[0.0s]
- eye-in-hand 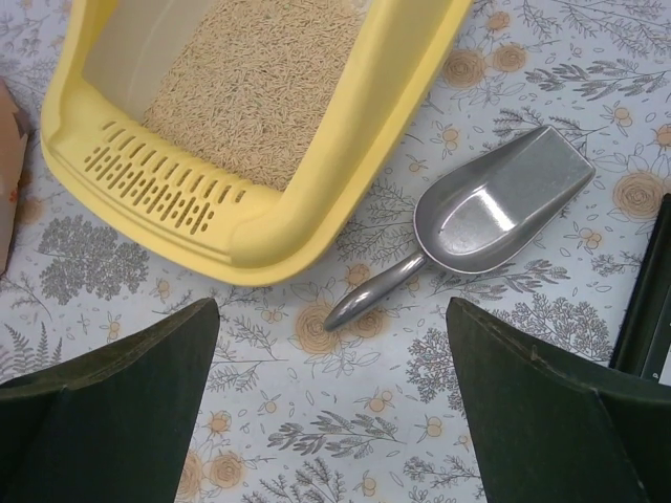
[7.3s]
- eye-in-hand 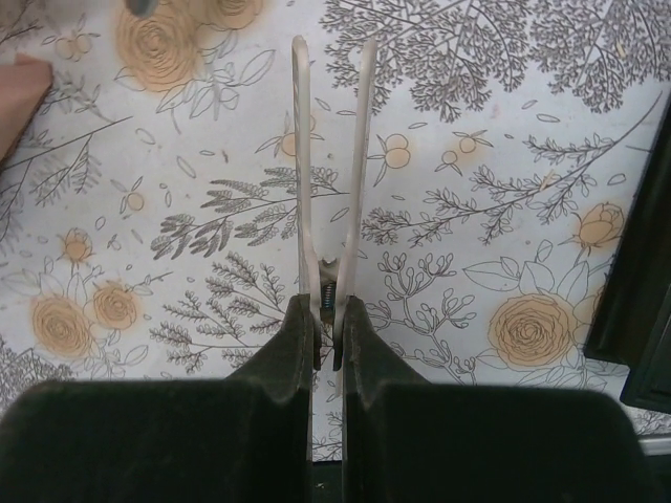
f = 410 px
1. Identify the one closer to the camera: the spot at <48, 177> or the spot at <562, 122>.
The spot at <562, 122>.
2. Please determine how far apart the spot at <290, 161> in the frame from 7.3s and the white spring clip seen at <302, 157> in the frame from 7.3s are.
0.8 cm.
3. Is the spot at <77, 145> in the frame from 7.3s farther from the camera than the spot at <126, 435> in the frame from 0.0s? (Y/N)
Y.
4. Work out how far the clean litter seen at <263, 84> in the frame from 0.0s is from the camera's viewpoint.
36.6 cm.
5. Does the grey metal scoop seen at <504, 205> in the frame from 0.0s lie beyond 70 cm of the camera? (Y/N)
N.
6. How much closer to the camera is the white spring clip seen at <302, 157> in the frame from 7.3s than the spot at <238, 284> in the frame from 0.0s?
9.8 cm.
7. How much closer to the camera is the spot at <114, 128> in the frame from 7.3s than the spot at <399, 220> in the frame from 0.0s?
15.5 cm.
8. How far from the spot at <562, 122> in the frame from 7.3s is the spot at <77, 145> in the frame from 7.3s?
22.8 cm.
